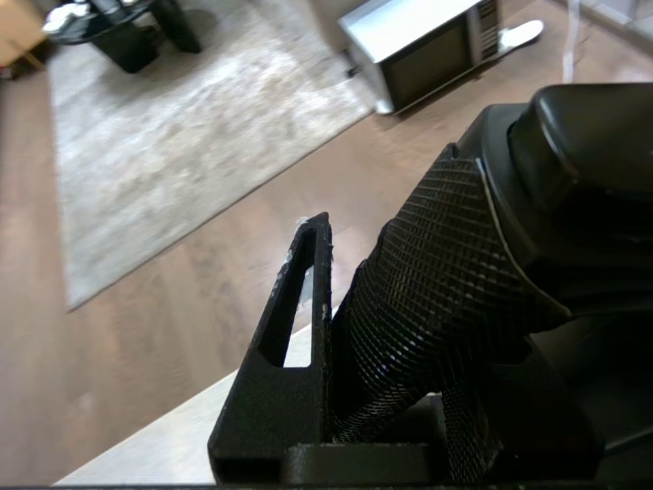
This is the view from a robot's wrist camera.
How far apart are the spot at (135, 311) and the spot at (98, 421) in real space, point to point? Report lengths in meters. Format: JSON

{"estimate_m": 0.417}

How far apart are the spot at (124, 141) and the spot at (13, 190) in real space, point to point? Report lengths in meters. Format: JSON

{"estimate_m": 0.767}

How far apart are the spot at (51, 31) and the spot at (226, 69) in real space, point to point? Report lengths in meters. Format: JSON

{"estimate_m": 0.866}

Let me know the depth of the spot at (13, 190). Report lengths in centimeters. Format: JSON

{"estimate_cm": 256.7}

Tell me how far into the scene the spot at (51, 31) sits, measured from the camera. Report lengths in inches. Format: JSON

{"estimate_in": 88.8}

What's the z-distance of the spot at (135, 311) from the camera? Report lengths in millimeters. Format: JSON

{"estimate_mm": 1776}

